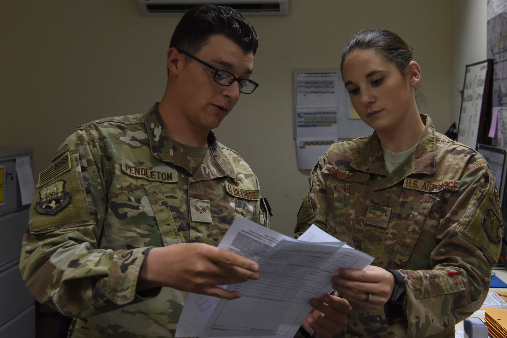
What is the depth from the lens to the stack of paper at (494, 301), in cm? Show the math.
Opposite edges: (483, 303), (506, 304)
True span across the view ≈ 9.2 cm
Span in the image = √((506 − 483)² + (304 − 303)²) = 23 px
Focal length ≈ 410 px
Depth = focal length × true span / span in the image = 410 × 9.2 / 23 = 164.0 cm
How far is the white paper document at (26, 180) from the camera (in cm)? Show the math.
Opposite edges: (21, 156), (29, 204)
True span across the view ≈ 30.6 cm
Span in the image = √((29 − 21)² + (204 − 156)²) = 49 px
Depth = focal length × true span / span in the image = 410 × 30.6 / 49 = 256.0 cm
